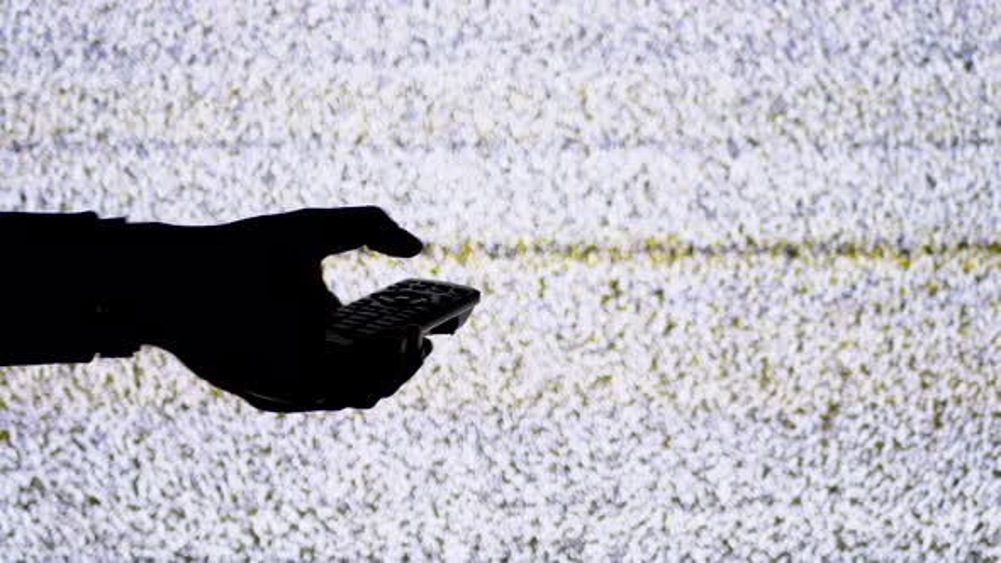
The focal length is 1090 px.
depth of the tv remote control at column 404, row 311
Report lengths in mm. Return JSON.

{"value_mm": 596}

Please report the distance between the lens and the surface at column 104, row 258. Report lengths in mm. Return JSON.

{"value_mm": 523}

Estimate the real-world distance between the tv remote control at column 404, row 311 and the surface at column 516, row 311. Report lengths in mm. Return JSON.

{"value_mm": 109}

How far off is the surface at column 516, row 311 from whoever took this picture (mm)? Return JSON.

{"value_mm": 684}

